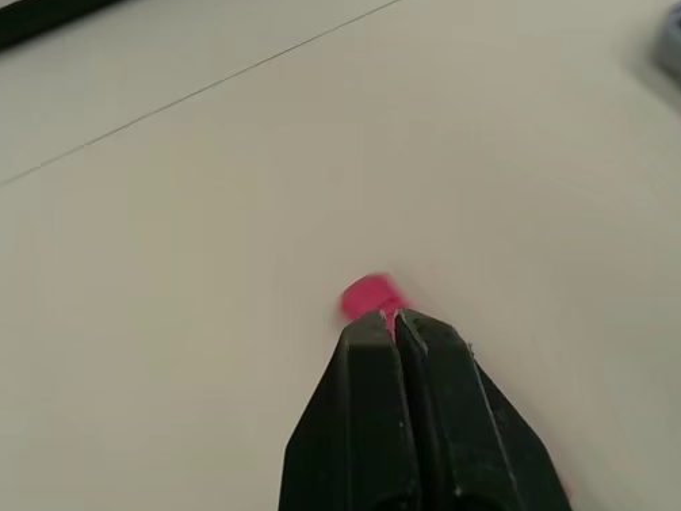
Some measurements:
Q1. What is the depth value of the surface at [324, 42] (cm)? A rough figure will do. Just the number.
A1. 30

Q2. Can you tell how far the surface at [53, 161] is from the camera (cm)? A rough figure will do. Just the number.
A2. 28

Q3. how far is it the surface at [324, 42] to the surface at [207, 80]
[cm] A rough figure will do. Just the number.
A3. 7

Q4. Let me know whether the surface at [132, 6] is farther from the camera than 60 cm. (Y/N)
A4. N

